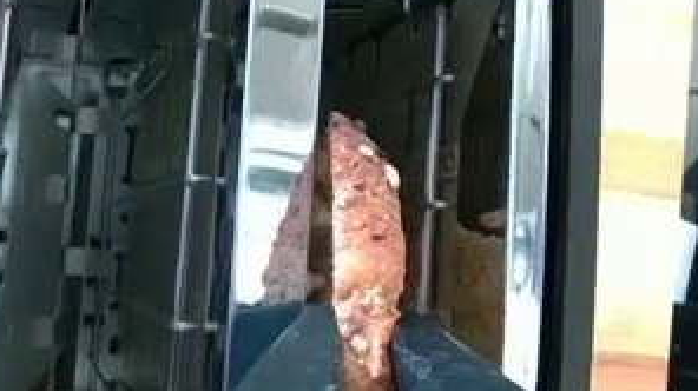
<question>Please report the distance between the lens and the surface at column 562, row 27.</question>
<answer>Around 14.1 centimetres.</answer>
<question>What depth would a depth sensor at the camera report for the toast slice at column 354, row 246?</question>
<answer>The camera is 10.7 centimetres from the toast slice at column 354, row 246.</answer>
<question>how much farther is the surface at column 694, row 220 compared to the surface at column 444, row 154</question>
<answer>The surface at column 694, row 220 is farther by 162.8 centimetres.</answer>
